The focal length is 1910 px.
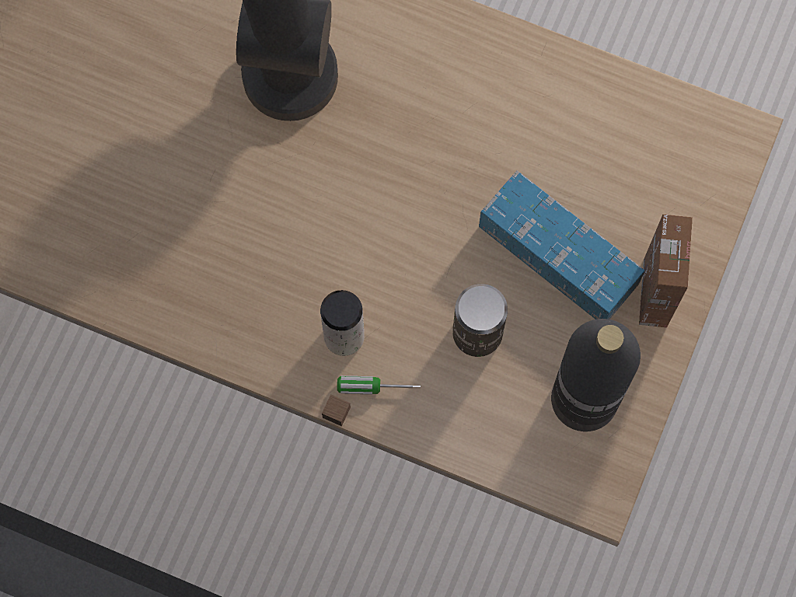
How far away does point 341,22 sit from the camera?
2632 mm

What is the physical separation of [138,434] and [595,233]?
122.1 centimetres

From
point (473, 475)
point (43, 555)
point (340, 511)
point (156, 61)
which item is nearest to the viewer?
point (43, 555)

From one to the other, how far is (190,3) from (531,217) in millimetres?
571

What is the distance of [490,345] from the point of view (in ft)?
8.044

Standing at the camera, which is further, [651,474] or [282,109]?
[651,474]

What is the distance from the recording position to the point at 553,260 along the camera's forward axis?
8.104 ft

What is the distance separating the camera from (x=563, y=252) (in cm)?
247.3

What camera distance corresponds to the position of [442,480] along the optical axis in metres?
3.388

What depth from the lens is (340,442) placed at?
3406mm

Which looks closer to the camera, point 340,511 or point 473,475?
point 473,475

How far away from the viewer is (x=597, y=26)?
362.8 cm

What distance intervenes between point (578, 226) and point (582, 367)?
11.82 inches

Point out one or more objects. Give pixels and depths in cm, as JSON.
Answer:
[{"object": "can", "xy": [342, 322], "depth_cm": 237.5}, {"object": "screwdriver", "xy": [364, 385], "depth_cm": 246.7}]

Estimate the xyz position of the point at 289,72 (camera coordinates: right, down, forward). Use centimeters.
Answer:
(-14.0, -29.2, 247.4)

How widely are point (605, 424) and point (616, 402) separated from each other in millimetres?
133

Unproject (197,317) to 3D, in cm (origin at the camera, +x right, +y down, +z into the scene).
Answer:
(-26.4, 2.5, 251.6)

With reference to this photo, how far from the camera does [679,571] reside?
131.64 inches
